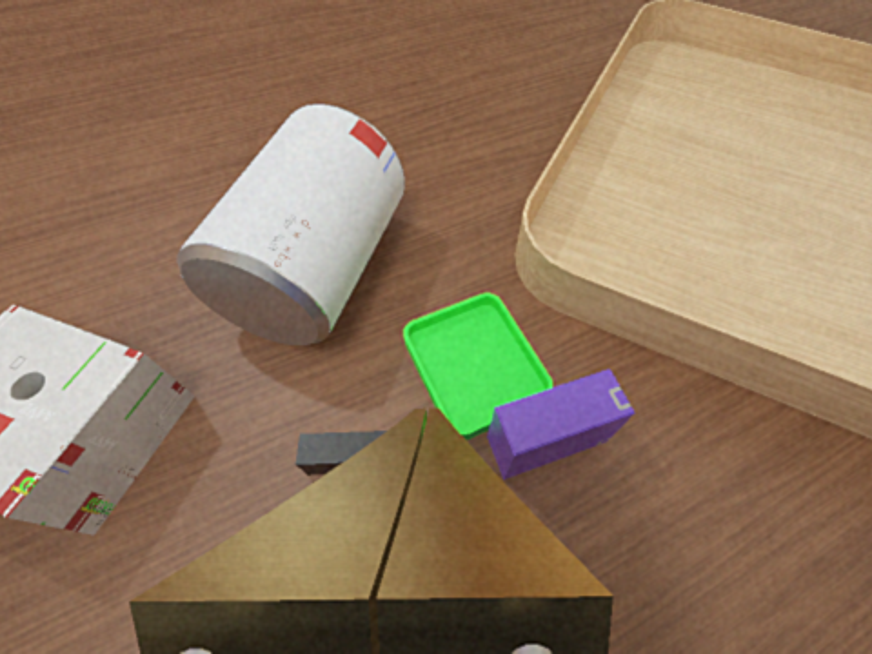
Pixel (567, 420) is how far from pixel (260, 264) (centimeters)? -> 14.1
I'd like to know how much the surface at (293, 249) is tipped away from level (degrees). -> 37
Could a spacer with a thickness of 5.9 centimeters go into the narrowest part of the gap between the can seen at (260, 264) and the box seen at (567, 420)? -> yes
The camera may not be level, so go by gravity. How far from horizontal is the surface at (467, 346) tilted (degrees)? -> 0
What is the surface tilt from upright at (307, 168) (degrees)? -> 76
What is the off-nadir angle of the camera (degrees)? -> 31
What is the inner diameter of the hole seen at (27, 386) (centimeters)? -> 1.3
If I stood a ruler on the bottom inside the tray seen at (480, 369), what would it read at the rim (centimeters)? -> 0.8
